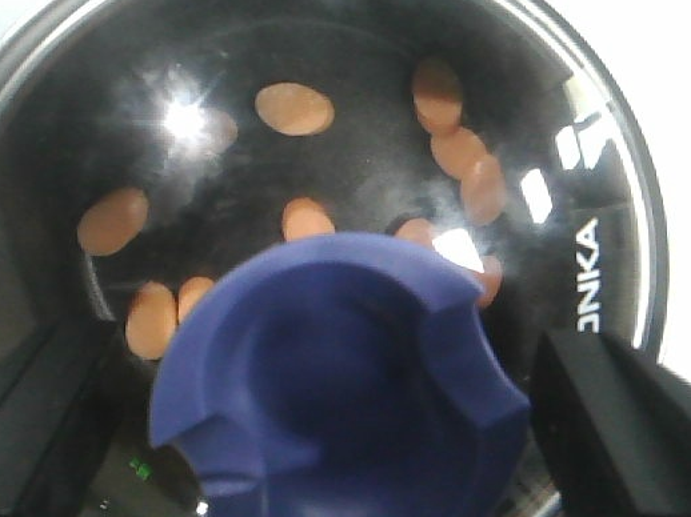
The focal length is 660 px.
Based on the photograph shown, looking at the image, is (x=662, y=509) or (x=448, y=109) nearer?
(x=662, y=509)

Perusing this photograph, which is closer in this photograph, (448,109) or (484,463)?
(484,463)

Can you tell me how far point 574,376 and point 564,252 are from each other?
10.3 centimetres

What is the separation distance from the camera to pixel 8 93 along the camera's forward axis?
125 mm

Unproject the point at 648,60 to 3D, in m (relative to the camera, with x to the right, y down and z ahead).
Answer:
(0.108, -0.071, 0.235)

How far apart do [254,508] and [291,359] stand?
0.023 m

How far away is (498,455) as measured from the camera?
0.105m

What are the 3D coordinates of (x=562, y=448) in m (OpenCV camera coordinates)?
(0.030, 0.027, 0.095)

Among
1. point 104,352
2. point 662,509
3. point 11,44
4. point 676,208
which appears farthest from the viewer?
point 676,208

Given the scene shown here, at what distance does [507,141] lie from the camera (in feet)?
0.669

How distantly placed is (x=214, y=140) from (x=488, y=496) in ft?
0.482

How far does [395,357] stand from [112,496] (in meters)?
0.104

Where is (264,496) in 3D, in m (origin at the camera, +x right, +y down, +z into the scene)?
(-0.012, 0.036, 0.102)

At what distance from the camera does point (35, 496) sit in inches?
2.92

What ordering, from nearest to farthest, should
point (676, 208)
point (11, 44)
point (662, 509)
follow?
point (662, 509) → point (11, 44) → point (676, 208)

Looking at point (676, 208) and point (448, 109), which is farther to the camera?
point (676, 208)

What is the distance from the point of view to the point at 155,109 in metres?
0.204

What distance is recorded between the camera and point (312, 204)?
0.735ft

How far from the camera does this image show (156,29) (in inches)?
6.76

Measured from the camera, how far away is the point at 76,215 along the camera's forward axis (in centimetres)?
20.1

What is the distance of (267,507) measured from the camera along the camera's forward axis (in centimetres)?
10.3

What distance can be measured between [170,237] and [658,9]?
7.37 inches

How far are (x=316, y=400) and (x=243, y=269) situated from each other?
0.083 feet
